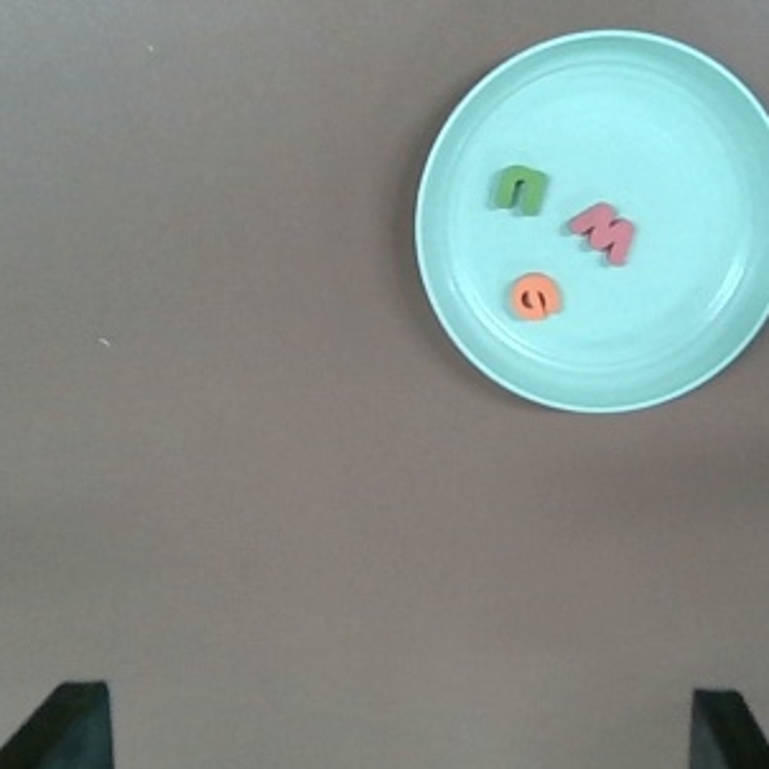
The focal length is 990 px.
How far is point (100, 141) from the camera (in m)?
0.518
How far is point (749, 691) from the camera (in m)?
0.608
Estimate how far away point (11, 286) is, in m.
0.535
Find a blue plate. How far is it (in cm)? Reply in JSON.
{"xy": [648, 143], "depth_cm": 52.0}
